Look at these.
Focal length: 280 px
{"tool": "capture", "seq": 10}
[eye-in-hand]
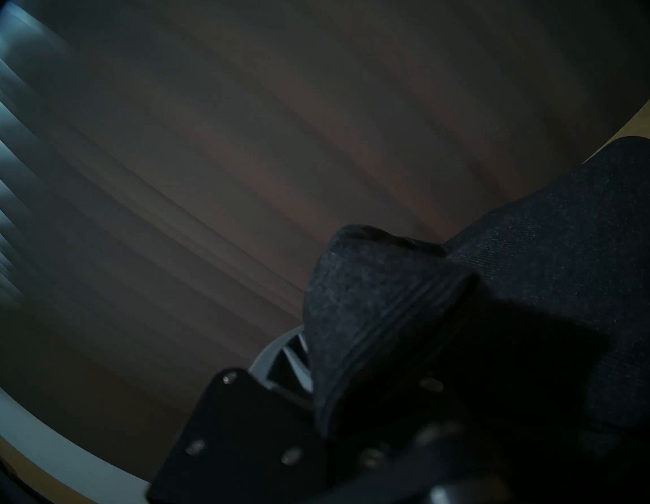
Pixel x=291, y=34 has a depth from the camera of five hundred seventy millimetres.
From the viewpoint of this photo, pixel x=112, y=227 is nine hundred seventy-six millimetres away.
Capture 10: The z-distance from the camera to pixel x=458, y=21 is four hundred ninety-six millimetres.
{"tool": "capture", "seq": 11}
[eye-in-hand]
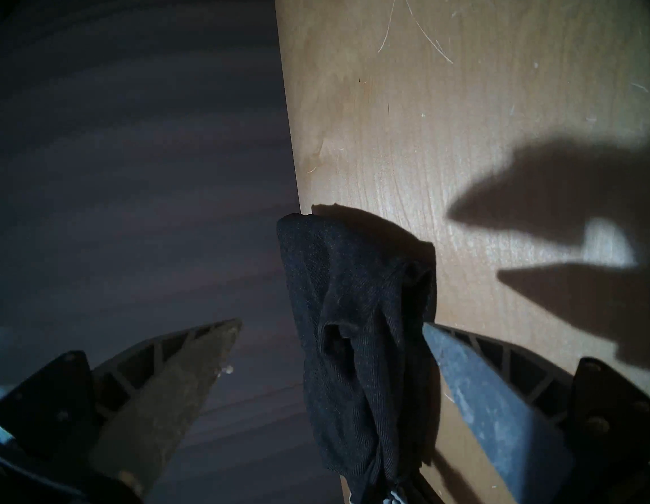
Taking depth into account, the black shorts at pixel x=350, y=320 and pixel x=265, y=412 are one thousand ninety-nine millimetres apart.
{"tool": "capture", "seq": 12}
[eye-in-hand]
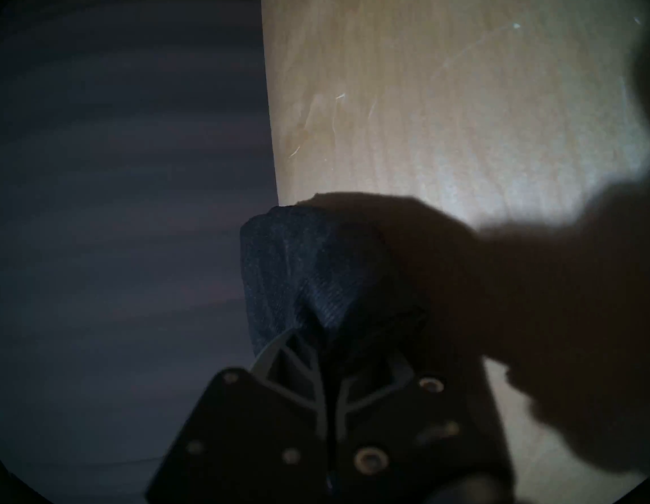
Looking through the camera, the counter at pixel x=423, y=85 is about one hundred four millimetres away.
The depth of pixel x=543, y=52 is sixty millimetres.
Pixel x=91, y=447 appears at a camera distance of six hundred eighty-six millimetres.
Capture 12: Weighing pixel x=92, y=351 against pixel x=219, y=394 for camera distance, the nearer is pixel x=219, y=394.
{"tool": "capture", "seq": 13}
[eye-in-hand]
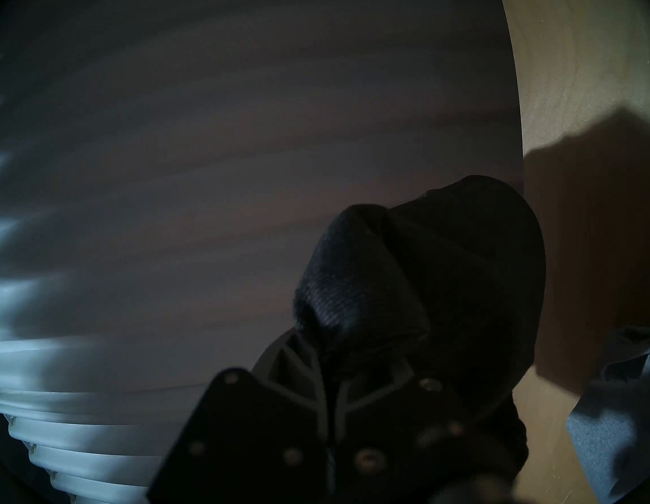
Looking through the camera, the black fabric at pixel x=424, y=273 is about one hundred twenty-six millimetres away.
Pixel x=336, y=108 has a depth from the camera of six hundred eighty-seven millimetres.
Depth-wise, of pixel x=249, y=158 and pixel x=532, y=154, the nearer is pixel x=532, y=154.
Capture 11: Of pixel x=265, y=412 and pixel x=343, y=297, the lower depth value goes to pixel x=343, y=297.
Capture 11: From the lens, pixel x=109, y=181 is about seven hundred forty-one millimetres away.
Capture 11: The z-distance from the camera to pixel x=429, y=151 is one hundred sixty-five millimetres.
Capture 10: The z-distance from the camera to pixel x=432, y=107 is six hundred twenty millimetres.
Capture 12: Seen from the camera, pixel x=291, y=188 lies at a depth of two hundred eighty-two millimetres.
